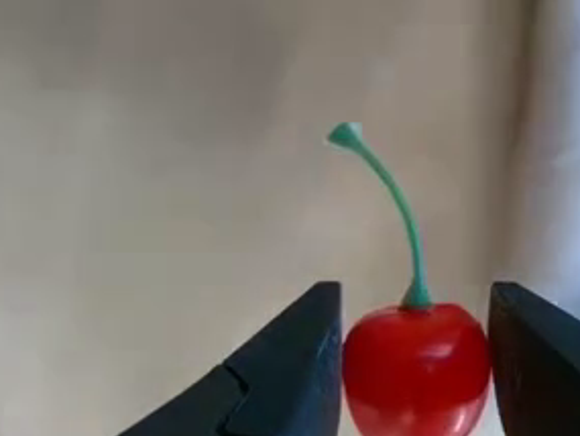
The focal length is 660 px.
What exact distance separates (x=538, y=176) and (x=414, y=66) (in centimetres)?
3.5

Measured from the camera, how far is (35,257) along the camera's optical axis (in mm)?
136

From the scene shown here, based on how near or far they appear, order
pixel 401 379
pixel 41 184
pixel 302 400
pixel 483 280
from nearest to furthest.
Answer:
1. pixel 302 400
2. pixel 401 379
3. pixel 41 184
4. pixel 483 280

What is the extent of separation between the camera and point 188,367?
0.160 meters

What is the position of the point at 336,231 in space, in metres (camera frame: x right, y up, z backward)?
(0.010, -0.003, -0.137)

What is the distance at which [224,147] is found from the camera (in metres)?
0.123

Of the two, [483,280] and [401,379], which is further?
[483,280]

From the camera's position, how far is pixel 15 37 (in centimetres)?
10.8

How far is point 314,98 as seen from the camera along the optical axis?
0.118 meters

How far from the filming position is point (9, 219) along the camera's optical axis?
0.426 ft

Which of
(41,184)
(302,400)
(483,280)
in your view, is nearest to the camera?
(302,400)

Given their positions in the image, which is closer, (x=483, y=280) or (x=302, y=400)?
(x=302, y=400)

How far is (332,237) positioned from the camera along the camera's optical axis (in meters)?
0.138

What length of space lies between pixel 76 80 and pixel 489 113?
2.89 inches

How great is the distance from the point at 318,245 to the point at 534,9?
6.3 cm

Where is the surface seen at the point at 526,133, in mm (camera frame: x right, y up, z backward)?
(46, 16, -123)

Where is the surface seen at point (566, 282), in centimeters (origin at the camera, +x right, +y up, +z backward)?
(6.3, -1.5, -14.3)

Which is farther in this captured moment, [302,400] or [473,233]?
[473,233]

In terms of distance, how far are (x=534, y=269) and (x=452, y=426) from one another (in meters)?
0.055

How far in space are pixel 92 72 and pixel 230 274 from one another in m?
0.051

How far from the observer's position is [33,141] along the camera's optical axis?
120mm

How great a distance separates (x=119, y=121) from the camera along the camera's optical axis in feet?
0.388

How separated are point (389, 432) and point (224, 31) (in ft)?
0.226
